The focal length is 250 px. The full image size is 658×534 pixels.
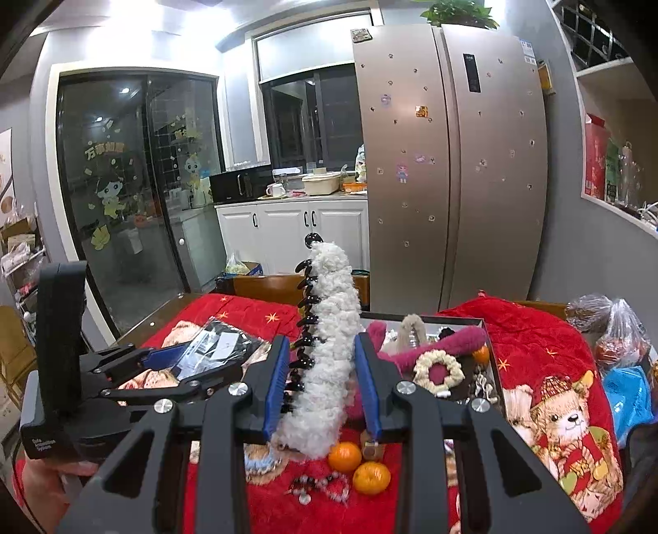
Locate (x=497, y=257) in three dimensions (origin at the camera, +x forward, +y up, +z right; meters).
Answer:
(1.013, 0.082, 0.852)

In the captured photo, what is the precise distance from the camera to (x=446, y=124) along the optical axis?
0.85 metres

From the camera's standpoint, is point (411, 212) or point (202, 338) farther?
point (411, 212)

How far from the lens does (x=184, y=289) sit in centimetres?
188.6

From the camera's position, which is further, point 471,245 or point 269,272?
point 269,272

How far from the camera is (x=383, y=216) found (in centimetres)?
116.1

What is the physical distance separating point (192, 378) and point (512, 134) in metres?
1.28

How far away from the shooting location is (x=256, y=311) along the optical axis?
55.2 cm

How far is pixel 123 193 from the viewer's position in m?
1.26

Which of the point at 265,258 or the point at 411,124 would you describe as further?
the point at 265,258

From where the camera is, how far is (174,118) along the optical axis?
150.5 cm

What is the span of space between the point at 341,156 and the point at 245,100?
1064 millimetres

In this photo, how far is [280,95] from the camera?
1.86m

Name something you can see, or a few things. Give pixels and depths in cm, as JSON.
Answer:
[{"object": "accessory tray", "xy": [469, 373], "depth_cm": 28.1}]

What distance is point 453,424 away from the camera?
0.06 meters

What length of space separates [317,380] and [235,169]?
6.796 feet

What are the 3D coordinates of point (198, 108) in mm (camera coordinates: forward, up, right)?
(1725, 1502, -1120)

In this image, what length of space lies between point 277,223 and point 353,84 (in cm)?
130.9
